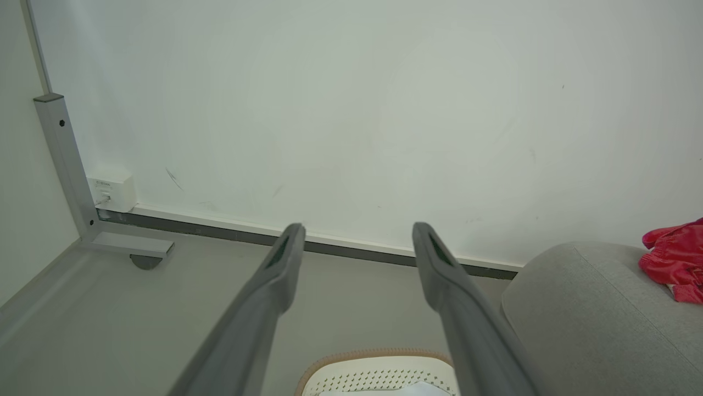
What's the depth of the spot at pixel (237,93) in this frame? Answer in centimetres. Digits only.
59.4
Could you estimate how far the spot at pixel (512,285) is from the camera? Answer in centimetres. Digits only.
65.7
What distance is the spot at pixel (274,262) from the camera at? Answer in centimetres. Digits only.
9.1
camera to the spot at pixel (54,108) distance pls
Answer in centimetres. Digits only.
45.7
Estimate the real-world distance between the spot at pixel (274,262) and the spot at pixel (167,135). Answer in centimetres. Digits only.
71.5
